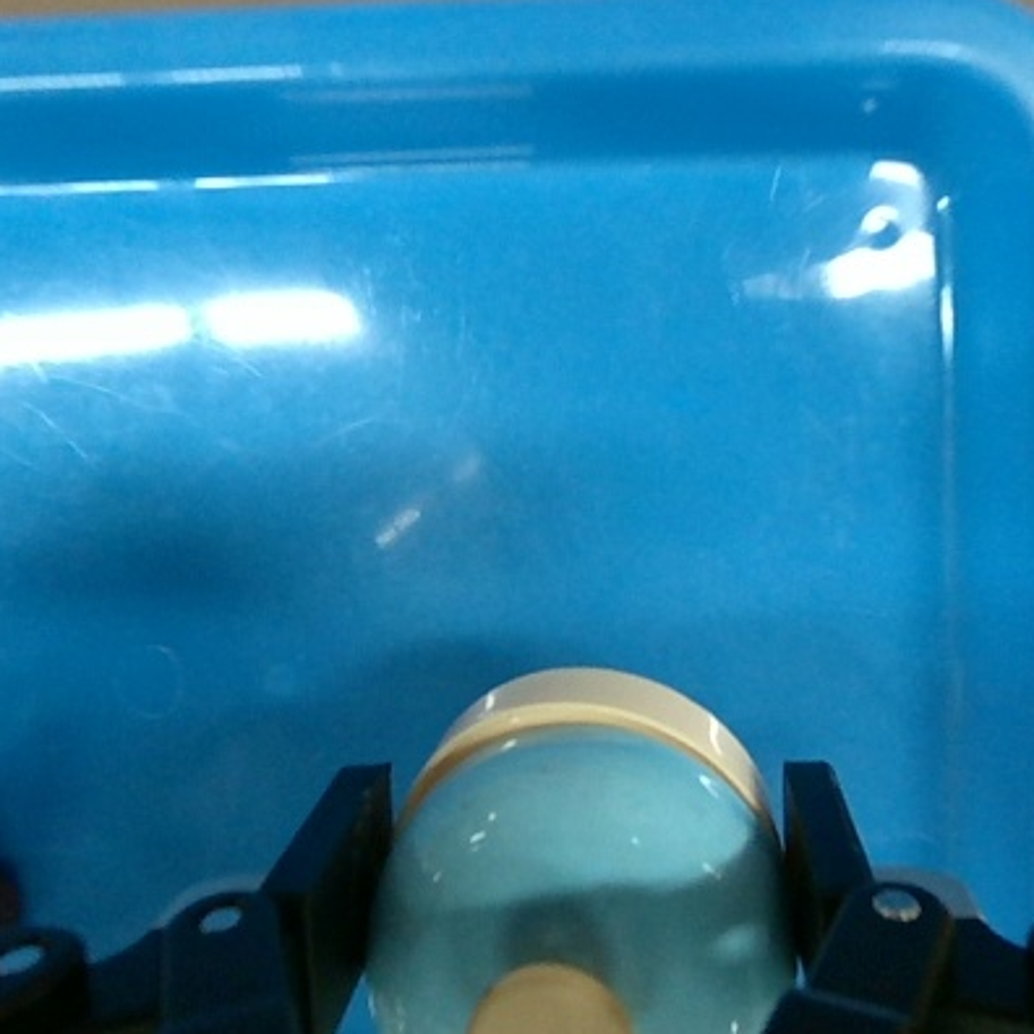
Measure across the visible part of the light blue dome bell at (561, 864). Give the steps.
Physical size ≈ 5.3 cm
Edge pixels: (387, 864), (782, 864)
Size in the image = 782 − 387 = 395 px
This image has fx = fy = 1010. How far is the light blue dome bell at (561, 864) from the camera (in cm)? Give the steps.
Distance from the camera = focal length × physical size ÷ size in the image = 1010 × 5.3 ÷ 395 = 13.6 cm
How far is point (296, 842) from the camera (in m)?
0.13
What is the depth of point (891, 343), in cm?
20.4
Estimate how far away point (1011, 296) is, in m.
0.18
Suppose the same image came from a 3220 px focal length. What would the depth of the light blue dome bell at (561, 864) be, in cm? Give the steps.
Distance from the camera = focal length × physical size ÷ size in the image = 3220 × 5.3 ÷ 395 = 43.2 cm
